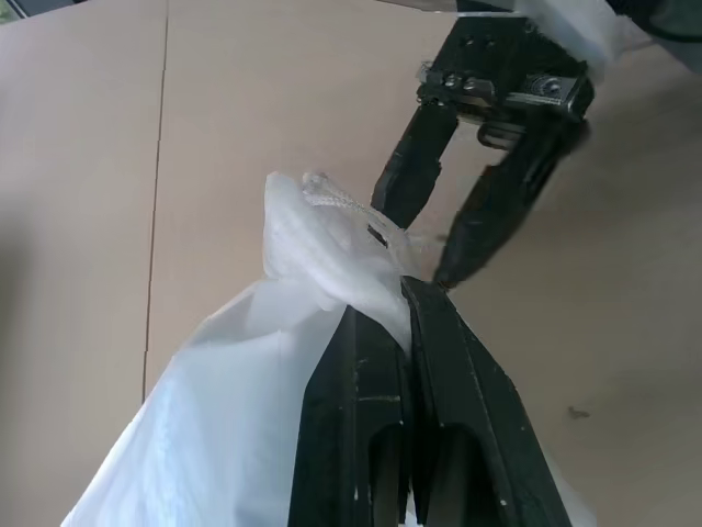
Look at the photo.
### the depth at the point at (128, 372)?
23.7 cm

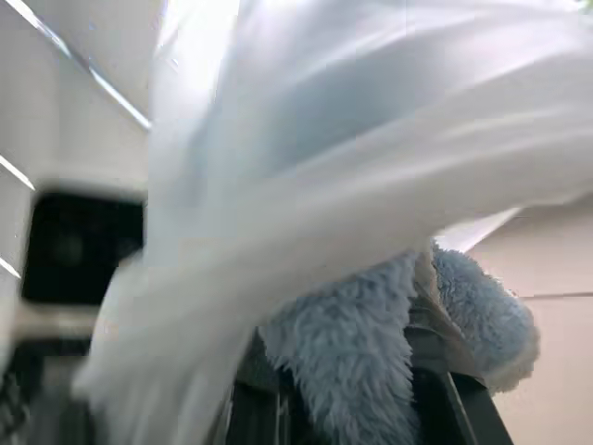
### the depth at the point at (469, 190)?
6.7 cm

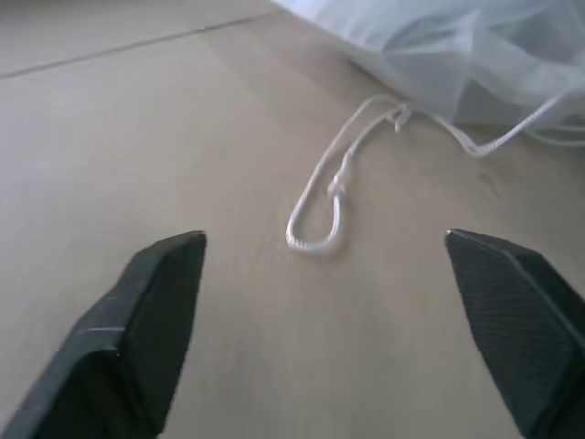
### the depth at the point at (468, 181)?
18.5 cm

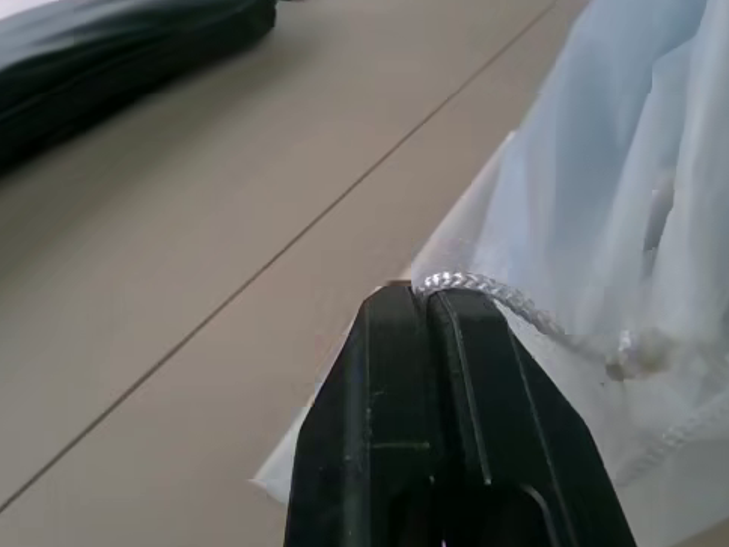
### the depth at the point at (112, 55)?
29.7 cm

